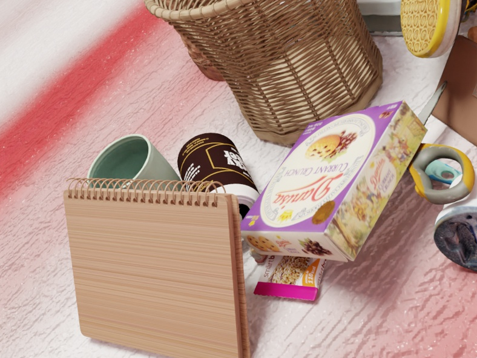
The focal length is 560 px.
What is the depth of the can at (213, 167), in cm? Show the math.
Edges: (182, 146), (258, 195)
Actual size: about 9.9 cm
Size in the image = sqrt((258 - 182)^2 + (195 - 146)^2) = 90 px
Depth = focal length * actual size / size in the image = 560 * 9.9 / 90 = 61.6 cm
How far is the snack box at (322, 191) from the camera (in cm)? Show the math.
Edges: (397, 101), (291, 256)
Actual size: about 17.3 cm
Size in the image = sqrt((397 - 291)^2 + (256 - 101)^2) = 188 px
Depth = focal length * actual size / size in the image = 560 * 17.3 / 188 = 51.5 cm
